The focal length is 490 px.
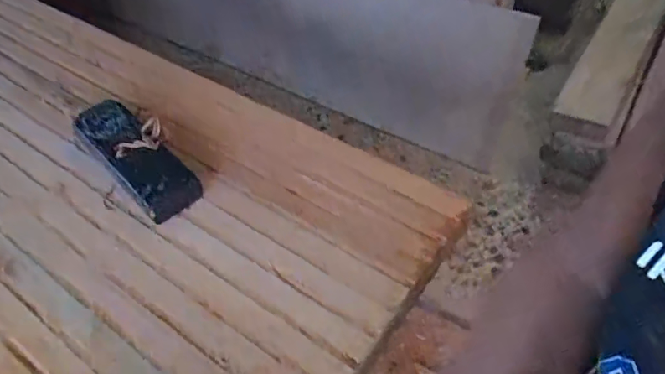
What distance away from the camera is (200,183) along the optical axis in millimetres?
536

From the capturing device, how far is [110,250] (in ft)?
1.616

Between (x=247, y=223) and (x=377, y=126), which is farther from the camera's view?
(x=377, y=126)

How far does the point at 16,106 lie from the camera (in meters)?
0.654

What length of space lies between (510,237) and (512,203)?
0.512 feet

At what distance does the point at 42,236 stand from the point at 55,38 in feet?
1.332

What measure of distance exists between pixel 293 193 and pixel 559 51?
6.110ft

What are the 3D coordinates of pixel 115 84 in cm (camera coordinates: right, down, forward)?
(-30.5, -14.4, 68.1)

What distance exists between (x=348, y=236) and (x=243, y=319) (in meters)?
0.134

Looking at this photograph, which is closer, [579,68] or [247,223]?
[247,223]

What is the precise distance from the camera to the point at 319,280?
1.516 feet

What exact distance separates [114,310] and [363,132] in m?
1.524

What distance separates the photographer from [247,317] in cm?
44.0

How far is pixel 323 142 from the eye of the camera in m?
0.599

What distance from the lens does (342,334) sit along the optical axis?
1.389 feet

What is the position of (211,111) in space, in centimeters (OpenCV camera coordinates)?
(-15.8, -9.9, 63.5)

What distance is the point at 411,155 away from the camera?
1.678 metres

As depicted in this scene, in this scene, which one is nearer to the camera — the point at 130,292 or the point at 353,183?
the point at 130,292

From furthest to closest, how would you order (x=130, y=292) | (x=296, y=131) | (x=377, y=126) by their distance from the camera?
(x=377, y=126) > (x=296, y=131) > (x=130, y=292)

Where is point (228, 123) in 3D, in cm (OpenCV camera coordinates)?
(-13.4, -8.1, 62.3)

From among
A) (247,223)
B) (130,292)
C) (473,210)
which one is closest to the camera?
(130,292)

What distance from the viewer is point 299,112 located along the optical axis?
1857 mm

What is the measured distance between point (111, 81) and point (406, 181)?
108.6 cm
